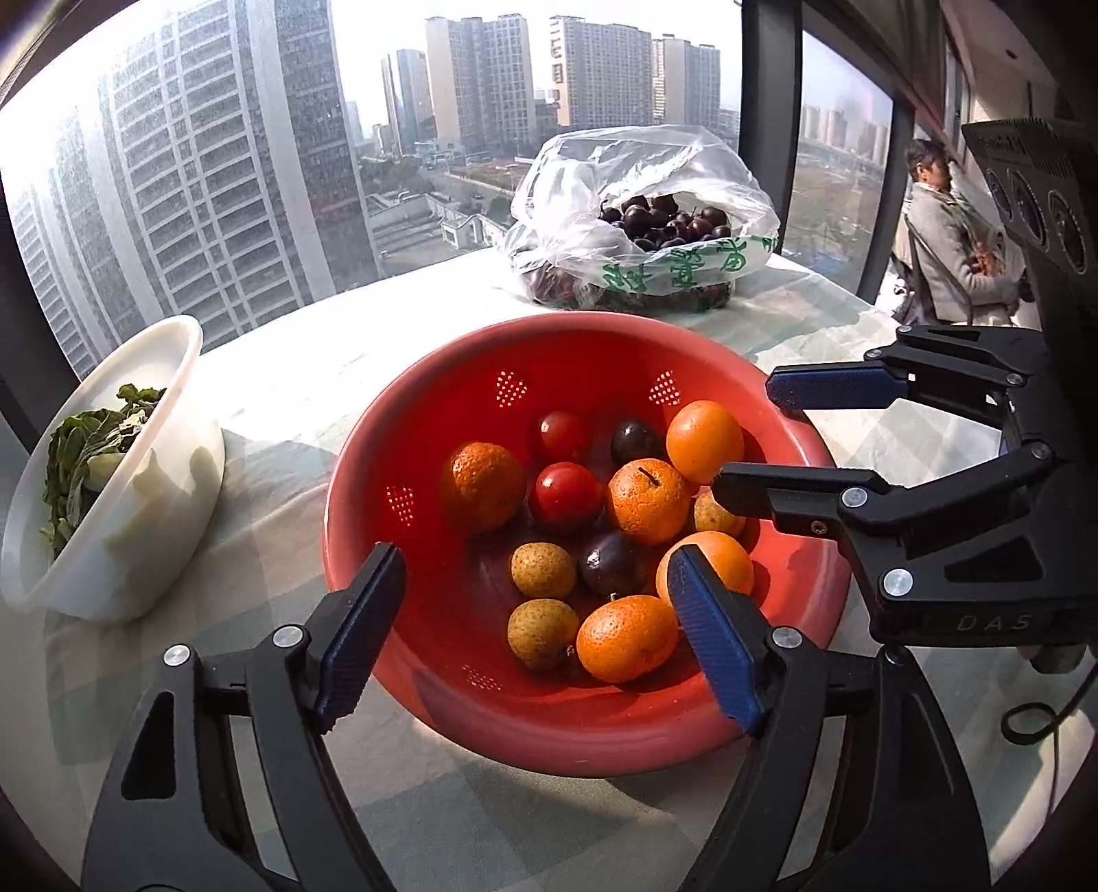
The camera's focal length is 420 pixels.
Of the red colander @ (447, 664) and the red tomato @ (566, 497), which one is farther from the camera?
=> red tomato
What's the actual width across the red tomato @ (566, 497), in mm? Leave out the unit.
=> 32
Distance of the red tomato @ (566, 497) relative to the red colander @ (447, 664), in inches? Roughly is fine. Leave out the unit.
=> 3
